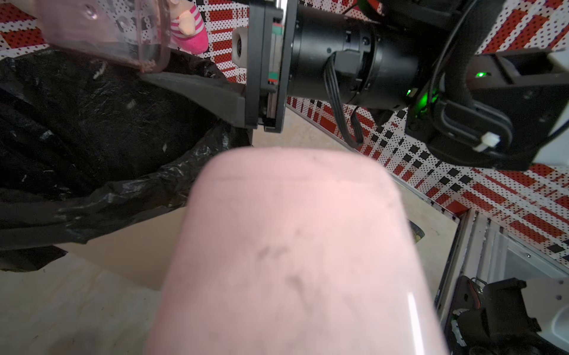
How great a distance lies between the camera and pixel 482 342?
31.5 cm

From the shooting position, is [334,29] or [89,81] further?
[89,81]

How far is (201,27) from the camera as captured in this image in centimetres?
40.8

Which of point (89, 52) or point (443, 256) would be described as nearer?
point (89, 52)

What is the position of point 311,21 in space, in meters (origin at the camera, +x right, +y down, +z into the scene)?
(0.015, -0.089, 0.123)

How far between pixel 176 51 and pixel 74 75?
0.118 meters

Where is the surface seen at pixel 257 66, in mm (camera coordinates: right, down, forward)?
(-19, -63, 123)

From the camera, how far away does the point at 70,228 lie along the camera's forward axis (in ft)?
0.383

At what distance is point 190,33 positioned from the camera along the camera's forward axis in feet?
1.273

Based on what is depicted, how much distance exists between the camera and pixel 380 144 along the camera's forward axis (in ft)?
2.100

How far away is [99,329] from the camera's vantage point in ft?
0.985

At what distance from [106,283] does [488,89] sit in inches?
20.69

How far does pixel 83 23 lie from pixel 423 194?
74.6cm

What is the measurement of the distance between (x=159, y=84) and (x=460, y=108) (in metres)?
0.202

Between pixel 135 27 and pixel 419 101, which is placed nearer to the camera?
pixel 135 27

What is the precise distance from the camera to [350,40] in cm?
12.9

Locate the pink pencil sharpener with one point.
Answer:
[292,245]

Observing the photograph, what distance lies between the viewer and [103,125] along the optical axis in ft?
0.899
